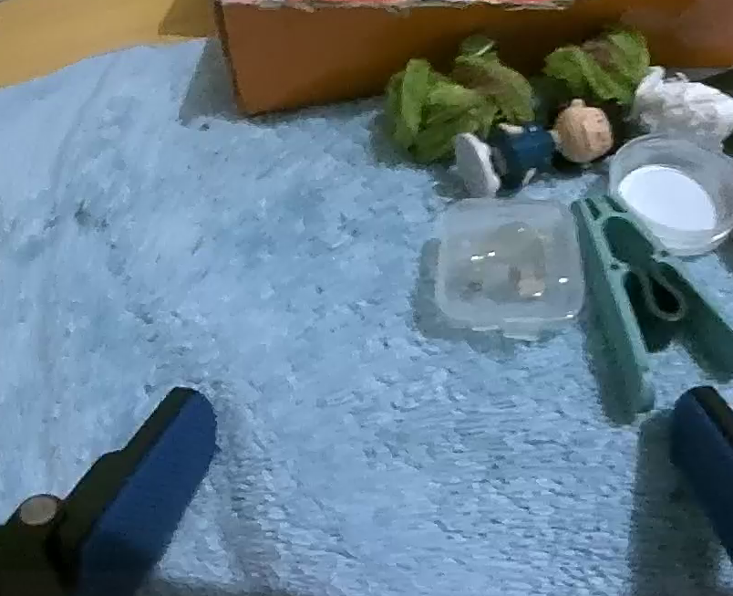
### Any open cardboard box in view? Write 1 for yes and 0 for no.
1

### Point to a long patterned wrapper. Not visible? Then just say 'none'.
none

